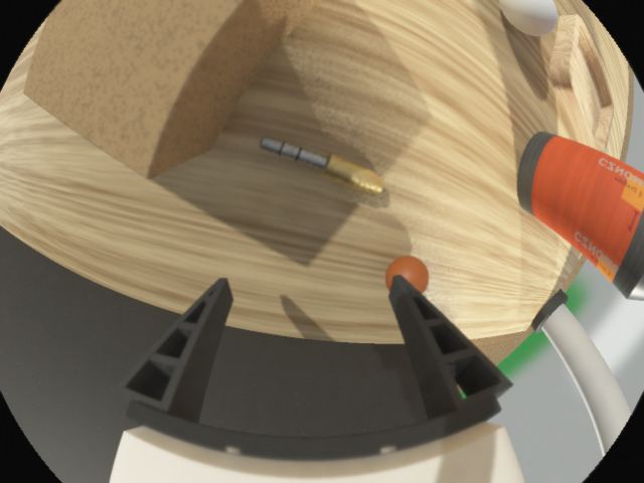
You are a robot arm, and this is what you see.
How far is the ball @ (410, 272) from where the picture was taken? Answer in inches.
4.3 in.

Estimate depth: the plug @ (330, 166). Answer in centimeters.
8.8 cm.

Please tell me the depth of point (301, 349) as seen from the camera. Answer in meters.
0.389 m.

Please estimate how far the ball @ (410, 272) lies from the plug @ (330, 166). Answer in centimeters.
6.8 cm.

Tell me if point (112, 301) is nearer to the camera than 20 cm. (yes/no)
No.

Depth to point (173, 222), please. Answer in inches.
4.1 in.

